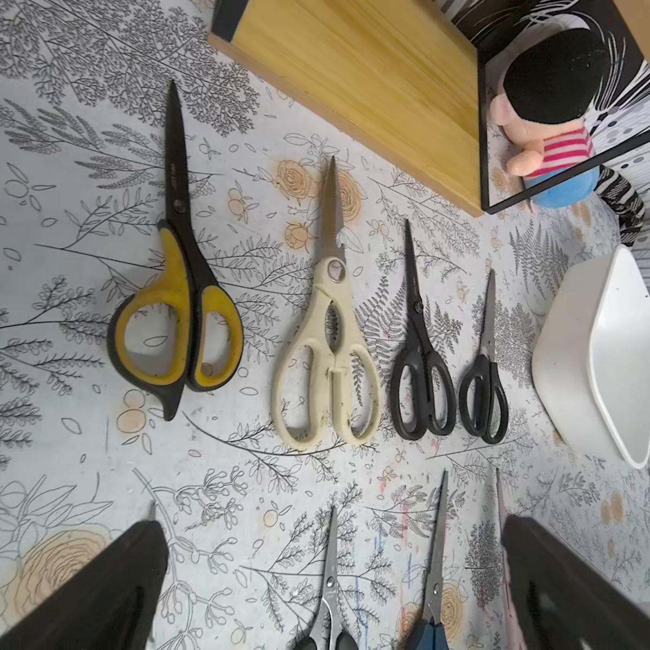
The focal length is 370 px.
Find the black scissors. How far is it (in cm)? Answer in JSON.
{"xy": [420, 357], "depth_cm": 29.4}
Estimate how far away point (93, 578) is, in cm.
7.2
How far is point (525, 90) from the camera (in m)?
0.403
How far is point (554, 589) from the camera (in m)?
0.073
